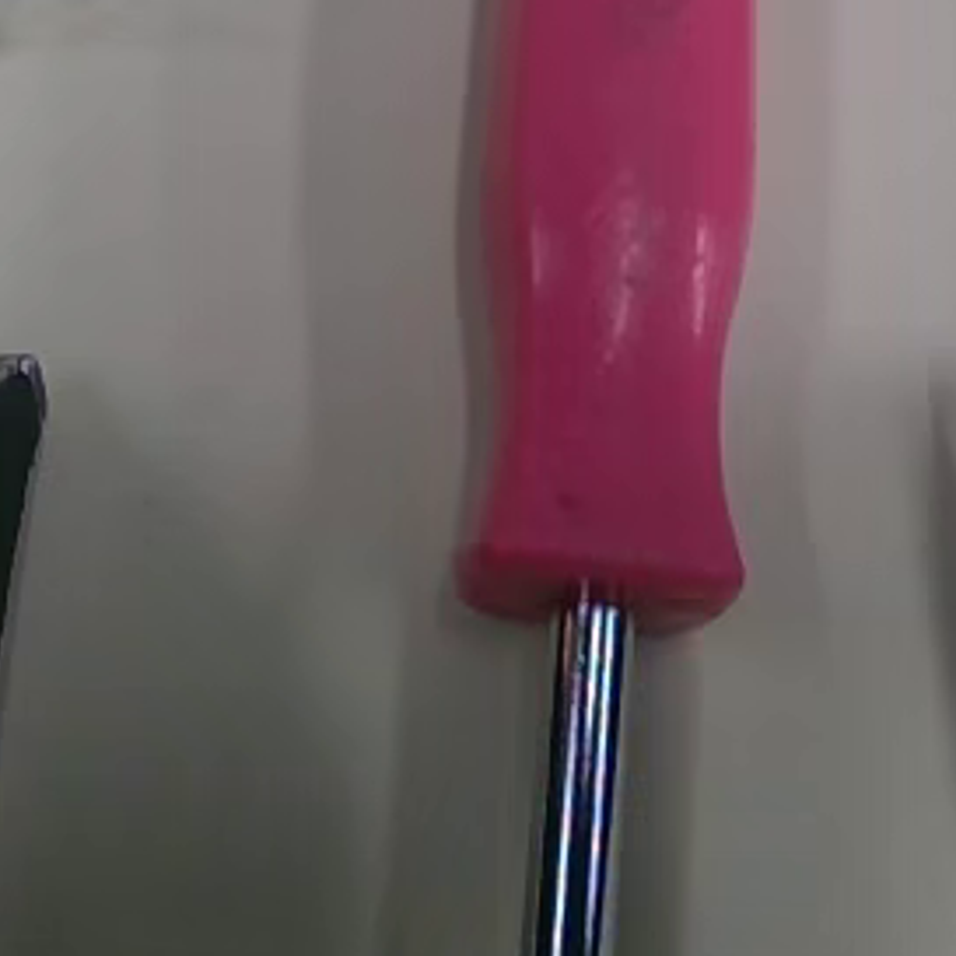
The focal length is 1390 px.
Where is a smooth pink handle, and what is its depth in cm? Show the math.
Location: (621, 148)
Edges: (493, 109), (752, 126)
Apparent size = √((752 − 493)² + (126 − 109)²) = 260 px
Actual size ≈ 2.0 cm
Distance = focal length × actual size ÷ apparent size = 1390 × 2.0 ÷ 260 = 10.7 cm
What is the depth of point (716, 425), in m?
0.098
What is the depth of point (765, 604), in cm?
10.9
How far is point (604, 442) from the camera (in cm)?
9.6
